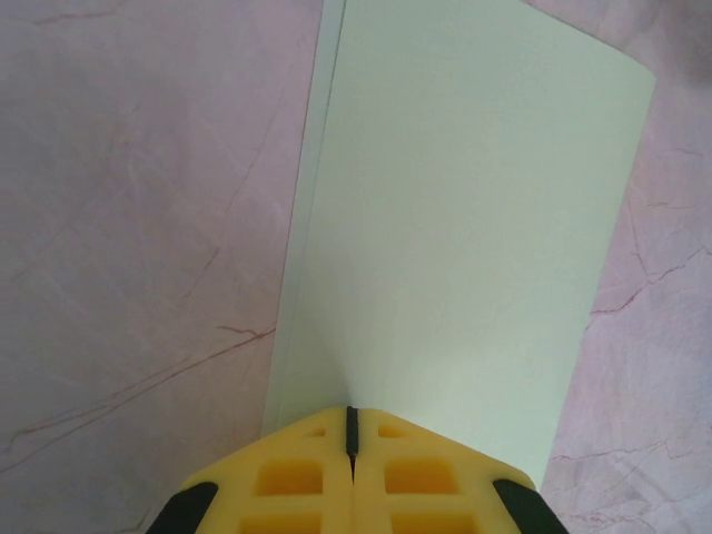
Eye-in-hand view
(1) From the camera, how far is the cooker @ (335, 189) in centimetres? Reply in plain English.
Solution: I don't see any cooker in this image.
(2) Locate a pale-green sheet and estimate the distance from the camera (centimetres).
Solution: (467, 223), 9.8cm
